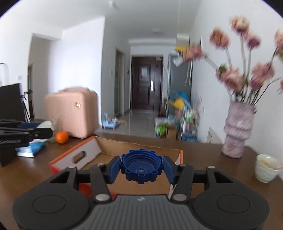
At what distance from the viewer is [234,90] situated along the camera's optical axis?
312mm

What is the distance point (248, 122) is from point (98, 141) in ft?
1.972

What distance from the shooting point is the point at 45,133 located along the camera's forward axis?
159 mm

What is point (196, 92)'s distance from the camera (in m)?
2.247

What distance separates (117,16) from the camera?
2.193 metres

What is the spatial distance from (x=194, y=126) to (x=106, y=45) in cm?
261.3

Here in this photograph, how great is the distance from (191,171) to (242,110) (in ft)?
1.600

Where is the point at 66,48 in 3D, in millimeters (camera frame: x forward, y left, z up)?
(2513, 1962, 2061)

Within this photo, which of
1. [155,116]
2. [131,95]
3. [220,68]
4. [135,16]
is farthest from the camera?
[131,95]

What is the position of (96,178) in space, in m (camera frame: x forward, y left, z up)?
(0.073, 0.028, -0.032)

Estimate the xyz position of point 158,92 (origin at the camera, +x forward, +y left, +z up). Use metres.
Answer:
(4.678, -0.598, 1.273)

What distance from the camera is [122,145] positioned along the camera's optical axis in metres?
0.455

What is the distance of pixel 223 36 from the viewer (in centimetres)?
28.3

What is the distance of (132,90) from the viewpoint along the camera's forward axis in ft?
15.826

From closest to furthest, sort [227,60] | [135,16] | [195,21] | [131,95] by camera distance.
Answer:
[227,60] → [195,21] → [135,16] → [131,95]

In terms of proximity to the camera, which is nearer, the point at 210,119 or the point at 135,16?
the point at 210,119

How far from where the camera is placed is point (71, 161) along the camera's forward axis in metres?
0.353

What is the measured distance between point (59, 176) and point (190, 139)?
6.558ft

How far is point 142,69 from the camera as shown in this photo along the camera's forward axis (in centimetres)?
451.7

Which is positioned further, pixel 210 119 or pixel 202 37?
pixel 202 37

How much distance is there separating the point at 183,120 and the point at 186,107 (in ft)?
1.197

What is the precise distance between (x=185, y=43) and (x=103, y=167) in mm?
3931
